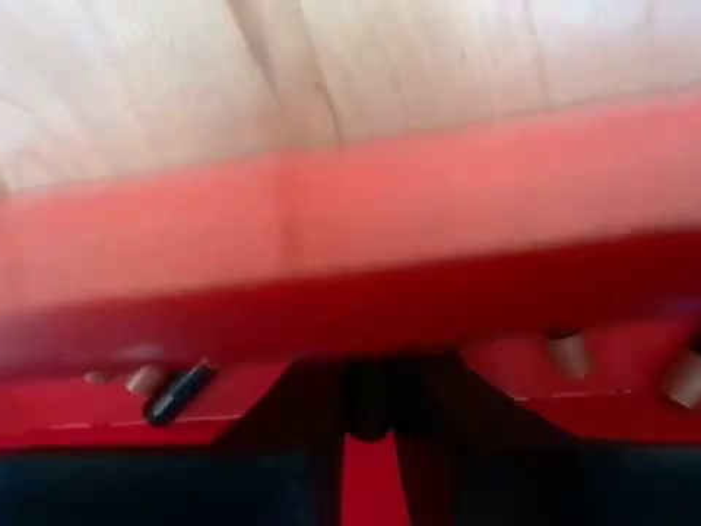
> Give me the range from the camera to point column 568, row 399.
0.128 metres
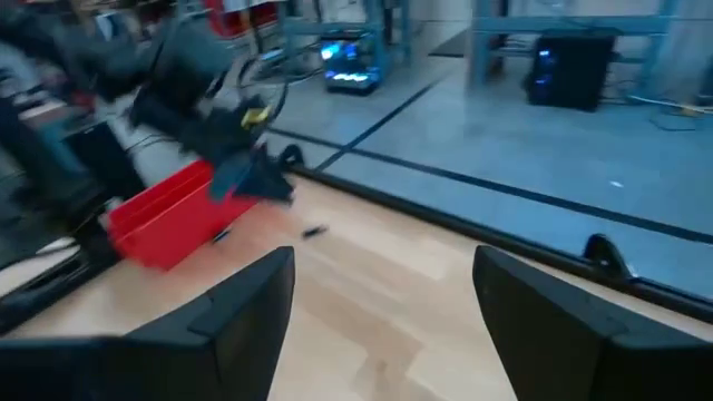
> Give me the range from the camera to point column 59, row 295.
0.592 metres
